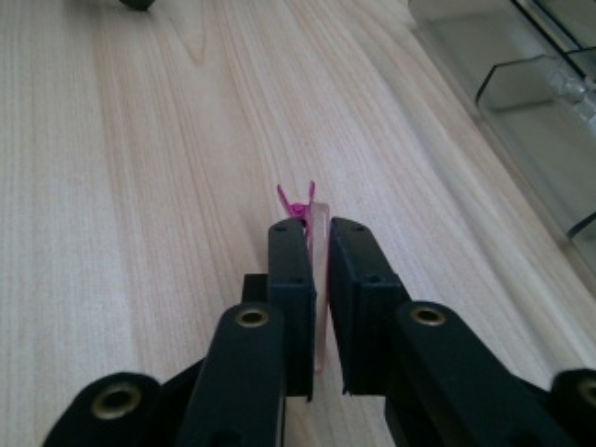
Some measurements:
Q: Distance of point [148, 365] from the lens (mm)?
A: 111
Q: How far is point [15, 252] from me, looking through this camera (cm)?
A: 12.4
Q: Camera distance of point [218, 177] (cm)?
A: 14.3
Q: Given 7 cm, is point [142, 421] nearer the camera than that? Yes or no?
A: Yes
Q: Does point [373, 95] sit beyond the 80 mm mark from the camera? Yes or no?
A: Yes
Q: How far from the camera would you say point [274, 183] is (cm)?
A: 14.3
